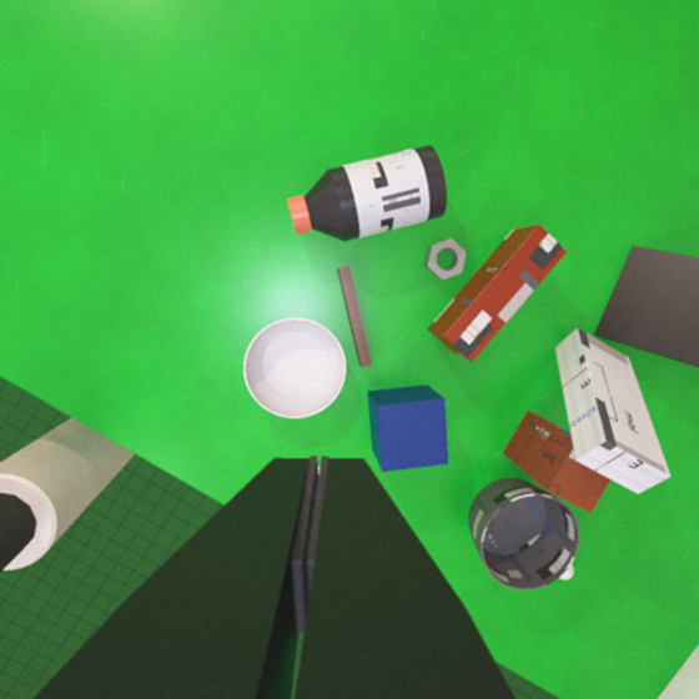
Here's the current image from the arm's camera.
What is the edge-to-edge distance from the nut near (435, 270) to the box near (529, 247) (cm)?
roughly 1.4 centimetres

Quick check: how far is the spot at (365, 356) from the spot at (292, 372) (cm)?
roughly 6.9 centimetres

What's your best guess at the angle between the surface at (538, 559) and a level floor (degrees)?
roughly 82°

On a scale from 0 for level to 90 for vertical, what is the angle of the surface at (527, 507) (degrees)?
roughly 0°

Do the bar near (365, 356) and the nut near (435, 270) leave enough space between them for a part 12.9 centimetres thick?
nope

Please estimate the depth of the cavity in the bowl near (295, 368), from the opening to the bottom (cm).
roughly 2.4 centimetres

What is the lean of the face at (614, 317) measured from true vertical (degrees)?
roughly 42°

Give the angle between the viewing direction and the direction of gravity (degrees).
roughly 10°

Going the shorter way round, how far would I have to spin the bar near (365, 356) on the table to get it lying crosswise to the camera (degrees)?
roughly 77°

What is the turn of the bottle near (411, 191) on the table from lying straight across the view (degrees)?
roughly 14°

